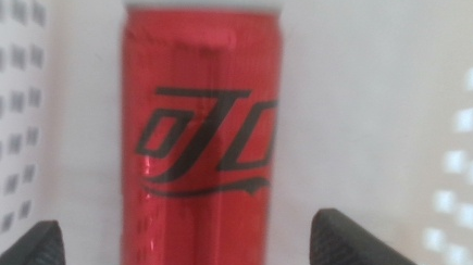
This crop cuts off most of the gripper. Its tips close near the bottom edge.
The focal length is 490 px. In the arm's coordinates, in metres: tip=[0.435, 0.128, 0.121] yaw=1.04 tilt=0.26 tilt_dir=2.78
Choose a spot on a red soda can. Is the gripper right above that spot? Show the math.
Red soda can: pixel (200, 160)
Spot straight below the gripper: (193, 205)
Error right in the picture ~ 0.003 m
Error up in the picture ~ 0.015 m
Picture right, in the arm's axes = (cos(yaw), sin(yaw)) = (cos(1.04), sin(1.04)) = (0.506, 0.862)
Picture up, in the arm's axes = (-sin(yaw), cos(yaw)) = (-0.862, 0.506)
Move = error right * picture right + error up * picture up = 0.003 * (0.506, 0.862) + 0.015 * (-0.862, 0.506) = (-0.011, 0.010) m
Goal = tip + move = (0.435, 0.128) + (-0.011, 0.010) = (0.424, 0.138) m
Distance to move = sqrt((-0.011)**2 + 0.010**2) = 0.015 m
Lined up (within 0.02 m)? 0.015 < 0.02, so yes
